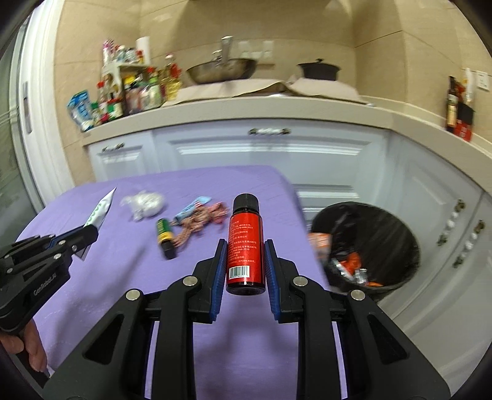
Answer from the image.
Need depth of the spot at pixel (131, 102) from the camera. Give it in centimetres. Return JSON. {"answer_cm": 59.9}
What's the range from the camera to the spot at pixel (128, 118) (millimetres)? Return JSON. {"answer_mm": 530}
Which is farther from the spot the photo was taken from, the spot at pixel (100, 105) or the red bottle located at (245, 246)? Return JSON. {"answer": "spot at pixel (100, 105)"}
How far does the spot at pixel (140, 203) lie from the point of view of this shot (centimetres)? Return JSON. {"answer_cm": 30.0}
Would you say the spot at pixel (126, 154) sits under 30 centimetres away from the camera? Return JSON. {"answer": false}
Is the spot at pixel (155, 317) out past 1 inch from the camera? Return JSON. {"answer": true}
